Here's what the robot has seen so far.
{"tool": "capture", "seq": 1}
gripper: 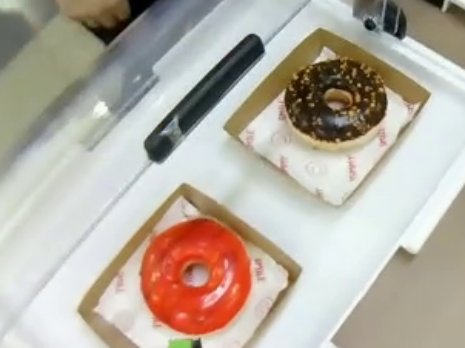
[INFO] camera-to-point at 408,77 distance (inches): 19
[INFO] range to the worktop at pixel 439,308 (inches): 17
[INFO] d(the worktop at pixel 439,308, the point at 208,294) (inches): 7
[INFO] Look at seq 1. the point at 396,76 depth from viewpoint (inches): 20
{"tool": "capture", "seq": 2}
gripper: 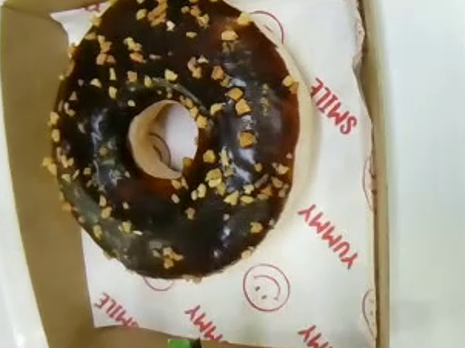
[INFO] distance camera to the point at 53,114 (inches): 7
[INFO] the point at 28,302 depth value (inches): 10
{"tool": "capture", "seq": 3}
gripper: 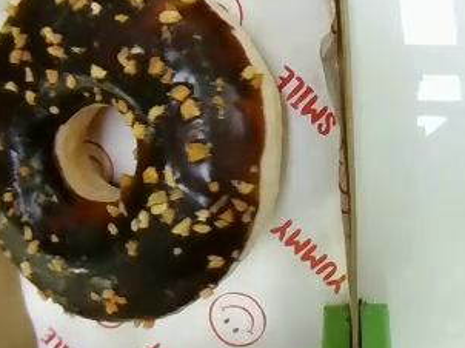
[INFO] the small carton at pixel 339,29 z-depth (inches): 5
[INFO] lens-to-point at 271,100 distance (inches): 5
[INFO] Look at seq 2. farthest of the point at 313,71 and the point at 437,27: point at 313,71
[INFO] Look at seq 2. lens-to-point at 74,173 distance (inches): 7
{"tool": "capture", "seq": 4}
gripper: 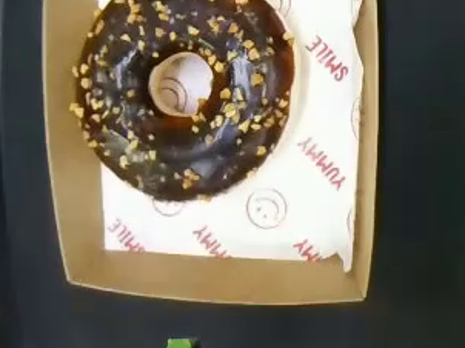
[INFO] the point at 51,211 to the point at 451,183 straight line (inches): 7
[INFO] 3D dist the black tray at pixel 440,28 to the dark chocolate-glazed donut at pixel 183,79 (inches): 4
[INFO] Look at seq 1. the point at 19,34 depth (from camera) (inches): 74
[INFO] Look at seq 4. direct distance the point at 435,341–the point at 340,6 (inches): 6
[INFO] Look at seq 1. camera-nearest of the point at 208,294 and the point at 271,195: point at 208,294
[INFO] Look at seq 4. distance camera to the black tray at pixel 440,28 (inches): 8
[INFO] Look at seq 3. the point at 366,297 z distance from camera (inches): 6
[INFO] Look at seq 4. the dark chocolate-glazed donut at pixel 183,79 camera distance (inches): 9
